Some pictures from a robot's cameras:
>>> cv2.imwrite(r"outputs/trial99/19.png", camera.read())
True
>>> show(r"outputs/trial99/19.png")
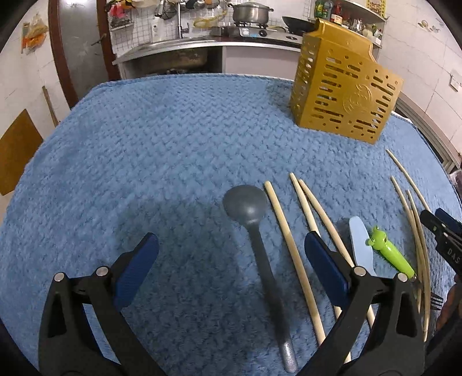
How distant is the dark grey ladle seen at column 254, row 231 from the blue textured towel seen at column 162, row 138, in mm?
152
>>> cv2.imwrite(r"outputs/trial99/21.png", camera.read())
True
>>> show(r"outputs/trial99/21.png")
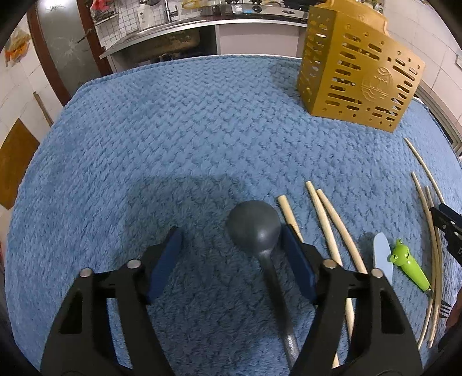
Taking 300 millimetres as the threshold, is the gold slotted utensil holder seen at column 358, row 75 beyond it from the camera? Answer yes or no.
no
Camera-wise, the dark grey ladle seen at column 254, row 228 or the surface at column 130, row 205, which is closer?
dark grey ladle seen at column 254, row 228
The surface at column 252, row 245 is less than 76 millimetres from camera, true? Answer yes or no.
no
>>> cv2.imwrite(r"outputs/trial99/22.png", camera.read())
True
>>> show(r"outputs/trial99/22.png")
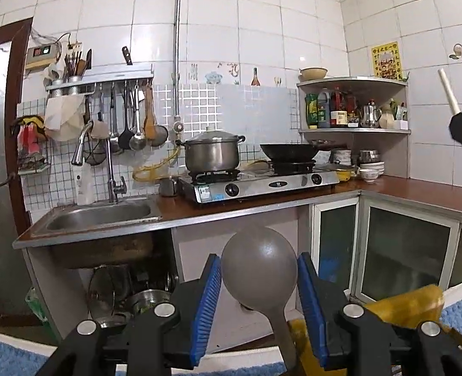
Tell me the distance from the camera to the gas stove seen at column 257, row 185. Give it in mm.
1080
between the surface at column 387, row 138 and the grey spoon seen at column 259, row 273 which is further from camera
surface at column 387, row 138
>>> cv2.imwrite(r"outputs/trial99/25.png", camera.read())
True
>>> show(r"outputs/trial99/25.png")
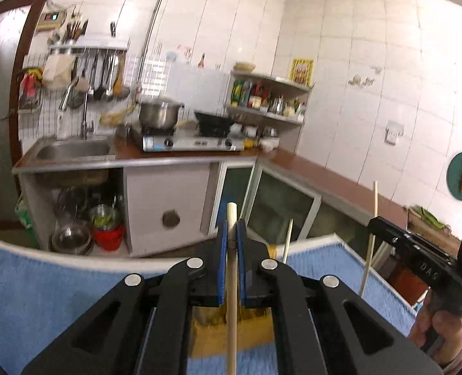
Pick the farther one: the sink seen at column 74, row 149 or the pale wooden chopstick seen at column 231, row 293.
sink
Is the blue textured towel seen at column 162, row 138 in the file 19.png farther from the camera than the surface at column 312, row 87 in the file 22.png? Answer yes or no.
no
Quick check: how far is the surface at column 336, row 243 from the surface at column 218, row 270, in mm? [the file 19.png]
100
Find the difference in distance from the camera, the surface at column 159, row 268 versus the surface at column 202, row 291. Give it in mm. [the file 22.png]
1233
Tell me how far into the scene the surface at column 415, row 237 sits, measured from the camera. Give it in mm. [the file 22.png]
928
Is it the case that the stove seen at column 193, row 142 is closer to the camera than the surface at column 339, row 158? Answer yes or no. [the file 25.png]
yes
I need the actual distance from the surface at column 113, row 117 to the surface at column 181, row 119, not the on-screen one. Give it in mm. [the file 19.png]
137
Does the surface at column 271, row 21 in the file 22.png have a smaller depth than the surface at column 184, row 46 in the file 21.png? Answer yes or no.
no
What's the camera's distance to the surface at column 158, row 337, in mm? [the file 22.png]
62
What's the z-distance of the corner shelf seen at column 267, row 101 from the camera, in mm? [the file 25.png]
1703
